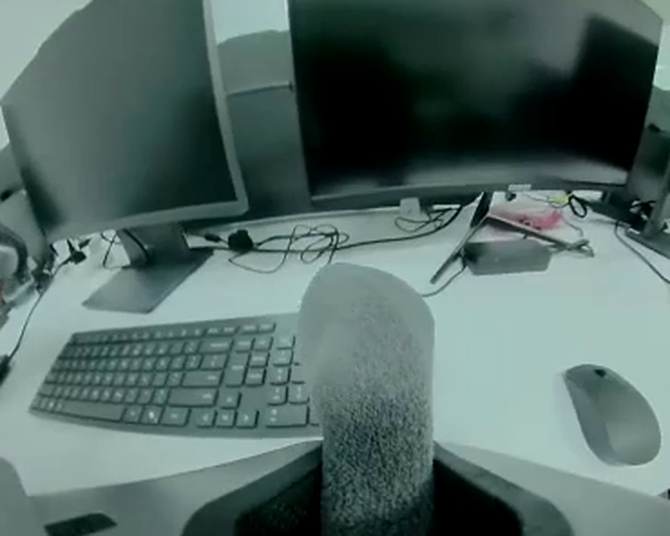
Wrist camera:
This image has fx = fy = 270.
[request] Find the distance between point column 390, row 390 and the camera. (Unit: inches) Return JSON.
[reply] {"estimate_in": 3.3}
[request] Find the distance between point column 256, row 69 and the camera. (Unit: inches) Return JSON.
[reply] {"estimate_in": 23.8}
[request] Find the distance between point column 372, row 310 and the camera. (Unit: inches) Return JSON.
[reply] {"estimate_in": 4.2}
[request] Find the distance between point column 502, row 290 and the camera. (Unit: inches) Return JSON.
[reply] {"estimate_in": 12.3}
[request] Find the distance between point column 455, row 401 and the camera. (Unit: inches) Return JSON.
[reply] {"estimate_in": 7.7}
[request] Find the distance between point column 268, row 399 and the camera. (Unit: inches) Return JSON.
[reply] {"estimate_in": 8.3}
